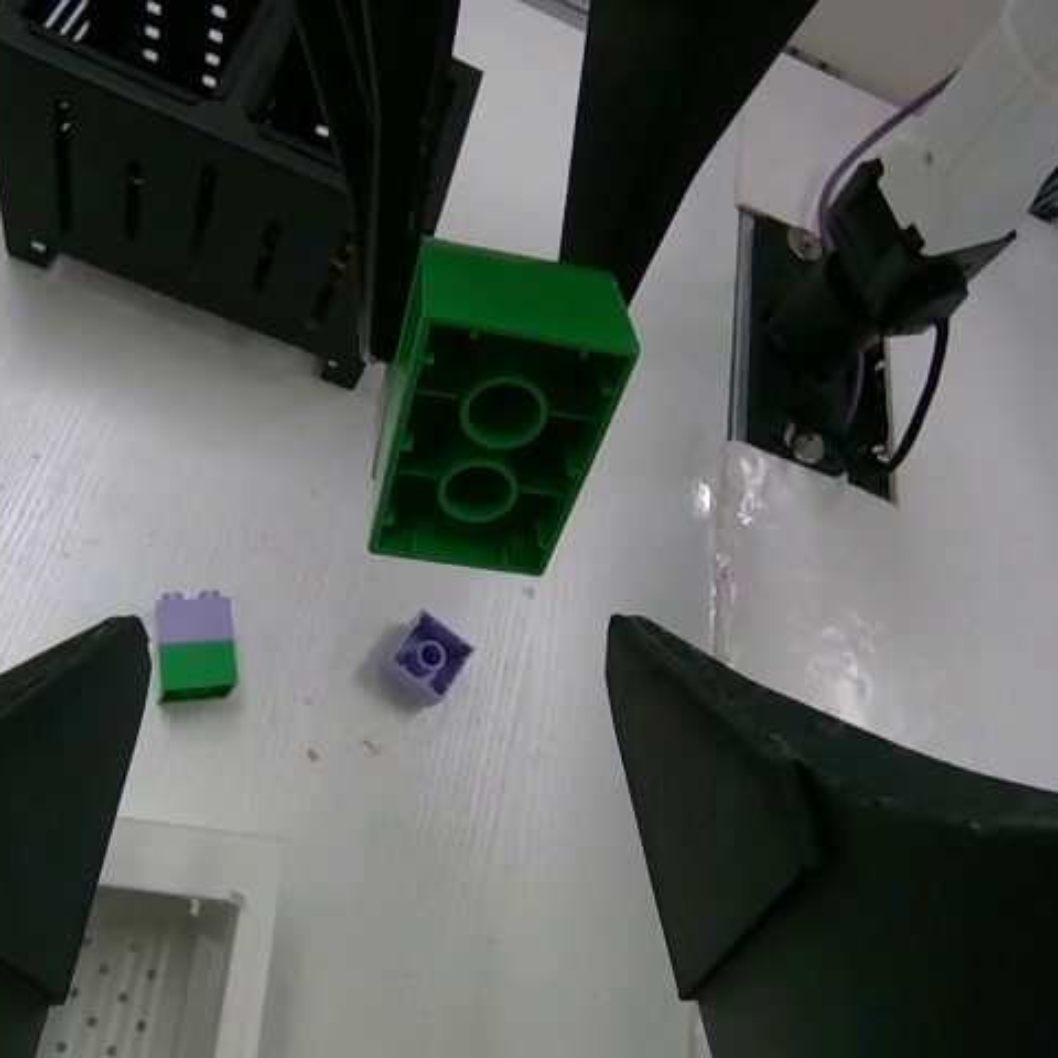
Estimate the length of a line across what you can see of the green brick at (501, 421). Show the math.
Real span ≈ 5.1 cm
Edges: (475, 564), (532, 259)
Span in pixels = √((532 - 475)² + (564 - 259)²) = 310 px
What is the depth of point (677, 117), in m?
0.126
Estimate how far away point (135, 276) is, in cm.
42.5
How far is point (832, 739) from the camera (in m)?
0.089
